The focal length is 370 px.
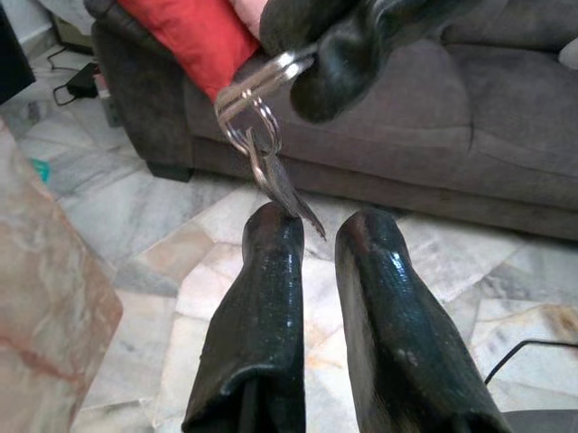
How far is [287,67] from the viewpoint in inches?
2.81

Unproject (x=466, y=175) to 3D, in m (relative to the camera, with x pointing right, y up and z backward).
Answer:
(0.437, 0.110, -0.882)

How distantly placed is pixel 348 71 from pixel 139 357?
0.838 m

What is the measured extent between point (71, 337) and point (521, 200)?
1.010m

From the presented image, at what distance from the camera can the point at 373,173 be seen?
916mm

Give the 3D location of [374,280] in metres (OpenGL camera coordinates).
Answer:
(0.016, -0.012, -0.069)

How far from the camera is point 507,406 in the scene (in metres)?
0.773

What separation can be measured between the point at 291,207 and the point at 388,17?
4.7cm

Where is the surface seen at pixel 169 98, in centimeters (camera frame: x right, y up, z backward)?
(-28.1, 28.8, -85.4)

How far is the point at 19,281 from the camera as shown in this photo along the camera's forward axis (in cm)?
37.9

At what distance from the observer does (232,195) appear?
1074 millimetres

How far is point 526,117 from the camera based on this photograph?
2.704 ft

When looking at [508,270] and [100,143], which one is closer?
[508,270]

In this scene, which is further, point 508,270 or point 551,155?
point 508,270

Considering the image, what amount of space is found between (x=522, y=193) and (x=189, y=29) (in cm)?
85.6

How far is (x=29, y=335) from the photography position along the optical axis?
1.318 feet

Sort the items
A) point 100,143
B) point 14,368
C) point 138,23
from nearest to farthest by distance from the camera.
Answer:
1. point 14,368
2. point 138,23
3. point 100,143

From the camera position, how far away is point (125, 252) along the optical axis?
919 millimetres

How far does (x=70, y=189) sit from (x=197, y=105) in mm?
470

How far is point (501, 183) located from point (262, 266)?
97.3 cm

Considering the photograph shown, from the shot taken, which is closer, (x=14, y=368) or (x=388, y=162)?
(x=14, y=368)

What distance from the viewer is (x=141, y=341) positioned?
79.5cm

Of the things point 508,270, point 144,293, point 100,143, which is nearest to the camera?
point 144,293
